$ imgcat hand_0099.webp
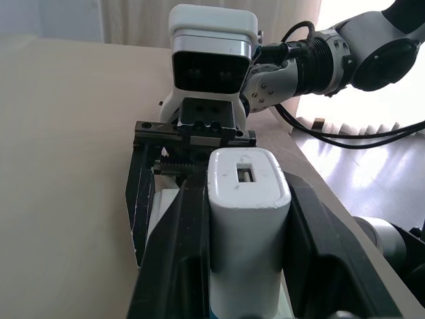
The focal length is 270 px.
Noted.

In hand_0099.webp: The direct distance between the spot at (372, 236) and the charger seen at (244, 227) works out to 33 centimetres.
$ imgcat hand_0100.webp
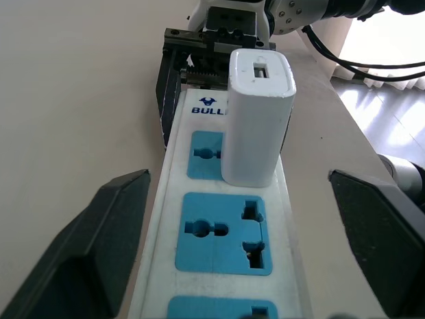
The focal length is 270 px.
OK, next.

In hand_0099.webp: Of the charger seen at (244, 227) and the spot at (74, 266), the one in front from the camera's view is the charger seen at (244, 227).
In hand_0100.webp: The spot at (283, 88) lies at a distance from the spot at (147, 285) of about 7 centimetres.
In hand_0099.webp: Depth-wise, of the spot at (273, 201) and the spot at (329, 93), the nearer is the spot at (273, 201).
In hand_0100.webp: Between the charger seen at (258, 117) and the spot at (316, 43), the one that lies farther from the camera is the spot at (316, 43).
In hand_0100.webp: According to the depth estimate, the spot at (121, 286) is 8 centimetres from the camera.
